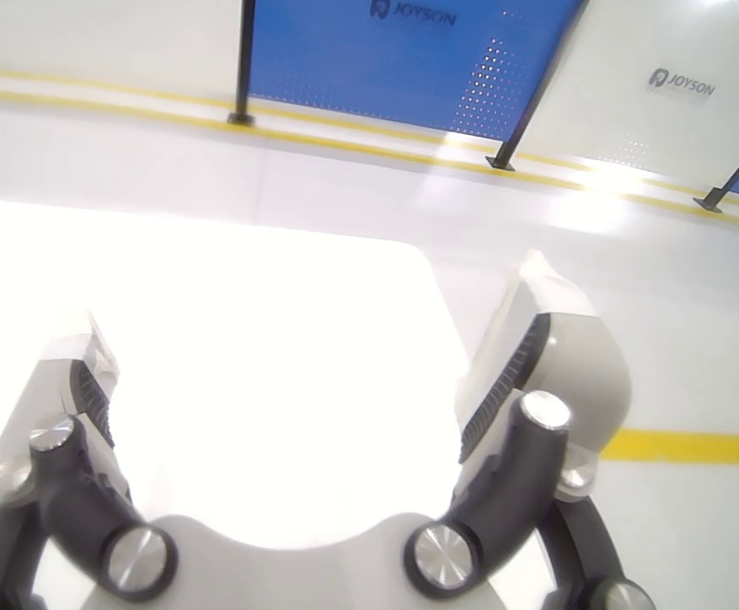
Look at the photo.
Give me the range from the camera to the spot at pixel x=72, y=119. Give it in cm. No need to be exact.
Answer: Approx. 164 cm.
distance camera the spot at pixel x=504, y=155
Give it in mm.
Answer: Approx. 2325 mm.
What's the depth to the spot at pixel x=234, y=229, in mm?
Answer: Approx. 436 mm.
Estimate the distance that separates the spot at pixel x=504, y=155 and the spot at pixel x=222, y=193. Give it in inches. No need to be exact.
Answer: Approx. 62 in.
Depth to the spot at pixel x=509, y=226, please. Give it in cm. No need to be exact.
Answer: Approx. 195 cm.
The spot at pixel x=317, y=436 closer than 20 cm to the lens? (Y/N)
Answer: N.
